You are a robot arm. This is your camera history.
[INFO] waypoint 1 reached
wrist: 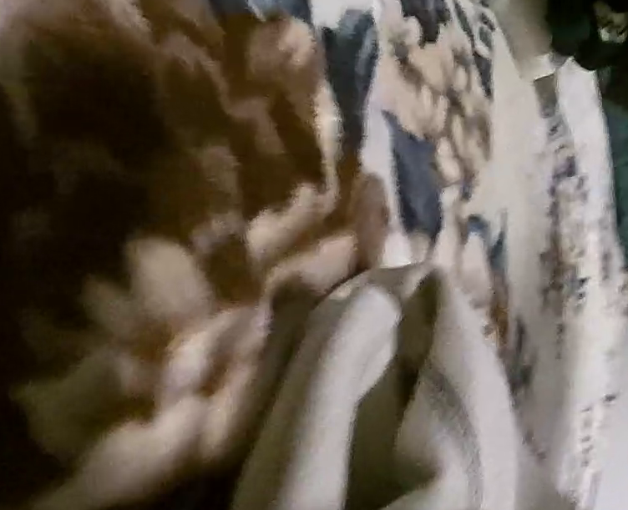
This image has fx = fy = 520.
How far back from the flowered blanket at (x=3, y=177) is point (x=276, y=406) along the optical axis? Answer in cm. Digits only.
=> 4.3
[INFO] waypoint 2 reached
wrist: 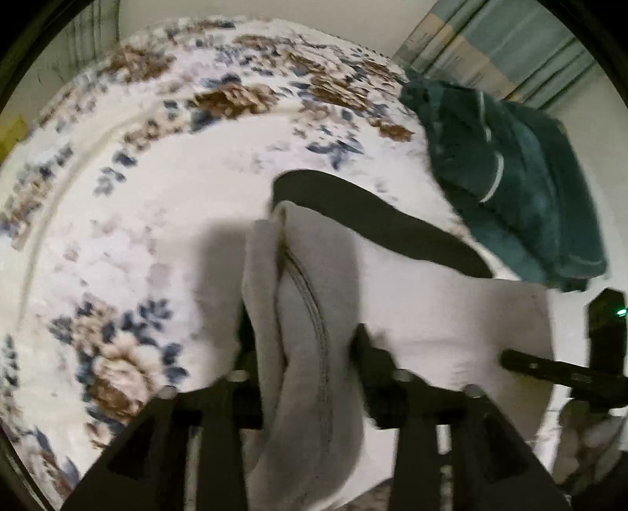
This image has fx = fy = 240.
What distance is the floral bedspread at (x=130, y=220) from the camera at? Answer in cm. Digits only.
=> 24.0
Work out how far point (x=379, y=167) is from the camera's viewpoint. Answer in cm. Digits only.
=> 42.0
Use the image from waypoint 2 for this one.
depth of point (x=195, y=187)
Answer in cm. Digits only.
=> 28.5
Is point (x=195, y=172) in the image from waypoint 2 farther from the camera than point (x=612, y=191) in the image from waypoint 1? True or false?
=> False
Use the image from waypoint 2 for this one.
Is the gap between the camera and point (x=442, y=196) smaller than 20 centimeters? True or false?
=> False
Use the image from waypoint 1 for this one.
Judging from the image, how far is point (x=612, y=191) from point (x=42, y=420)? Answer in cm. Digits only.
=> 81.3
